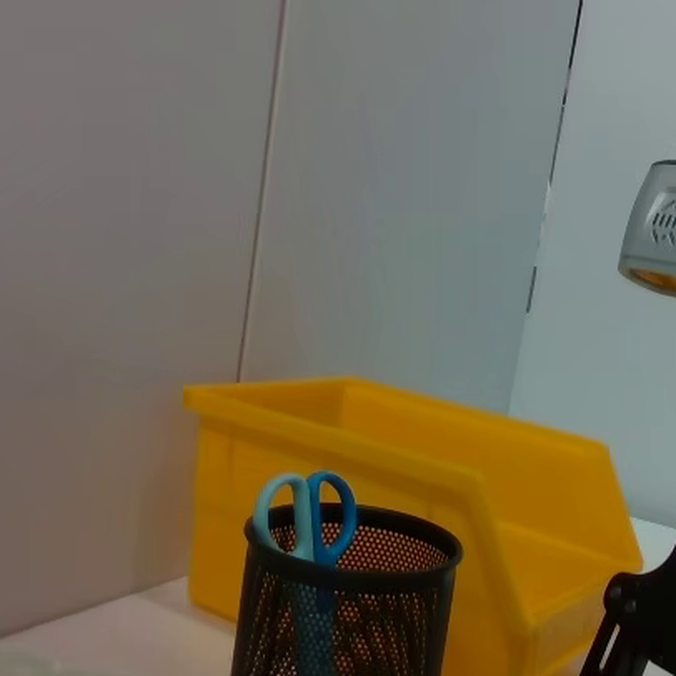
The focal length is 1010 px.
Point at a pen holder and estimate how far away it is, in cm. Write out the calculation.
Position in the image: (340, 658)
Edge pixels: (237, 629), (444, 650)
Span in pixels = sqrt((444 - 237)**2 + (650 - 629)**2) = 208 px
Actual span ~ 7.7 cm
Depth = focal length * actual span / span in pixels = 1010 * 7.7 / 208 = 37.4 cm
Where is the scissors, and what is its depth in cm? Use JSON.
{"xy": [307, 521], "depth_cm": 39.0}
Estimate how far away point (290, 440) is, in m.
0.497
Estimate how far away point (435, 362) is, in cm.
80.9
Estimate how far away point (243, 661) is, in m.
0.373
